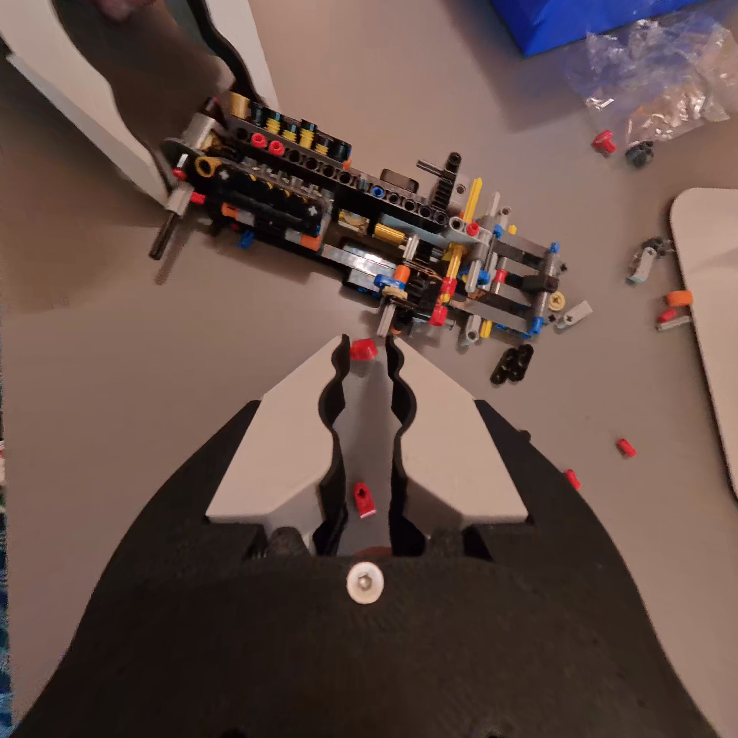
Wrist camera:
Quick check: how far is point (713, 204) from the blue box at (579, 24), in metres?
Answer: 0.155 m.
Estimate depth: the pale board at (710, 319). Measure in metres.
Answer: 0.204 m.
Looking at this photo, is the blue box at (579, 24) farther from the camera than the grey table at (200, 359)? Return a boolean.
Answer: True
